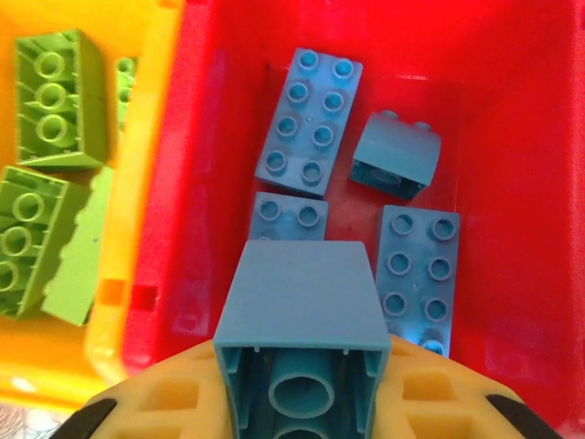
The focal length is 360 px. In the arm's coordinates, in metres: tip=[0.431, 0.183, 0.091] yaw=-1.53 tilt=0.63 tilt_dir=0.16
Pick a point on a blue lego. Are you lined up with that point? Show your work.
Blue lego: pixel (300, 315)
Going straight down, the gripper lands at: (299, 355)
Error right in the image ≈ 0.002 m
Error up in the image ≈ 0.012 m
Image right, in the arm's axes = (cos(yaw), sin(yaw)) = (cos(-1.53), sin(-1.53)) = (0.041, -0.999)
Image up, in the arm's axes = (-sin(yaw), cos(yaw)) = (0.999, 0.041)
Move = error right × image right + error up × image up = 0.002 × (0.041, -0.999) + 0.012 × (0.999, 0.041) = (0.012, -0.002) m
Target = tip + move = (0.431, 0.183) + (0.012, -0.002) = (0.443, 0.181) m
Distance to move = √(0.012² + (-0.002)²) = 0.012 m
Lined up (within 0.02 m)? 0.012 < 0.02, so yes
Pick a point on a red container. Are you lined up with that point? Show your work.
Red container: pixel (512, 174)
Going straight down, the gripper lands at: (299, 355)
Error right in the image ≈ 0.072 m
Error up in the image ≈ 0.054 m
Image right, in the arm's axes = (cos(yaw), sin(yaw)) = (cos(-1.53), sin(-1.53)) = (0.041, -0.999)
Image up, in the arm's axes = (-sin(yaw), cos(yaw)) = (0.999, 0.041)
Move = error right × image right + error up × image up = 0.072 × (0.041, -0.999) + 0.054 × (0.999, 0.041) = (0.057, -0.070) m
Target = tip + move = (0.431, 0.183) + (0.057, -0.070) = (0.488, 0.113) m
Distance to move = √(0.057² + (-0.070)²) = 0.090 m
Lined up (within 0.02 m)? 0.090 ≥ 0.02, so no
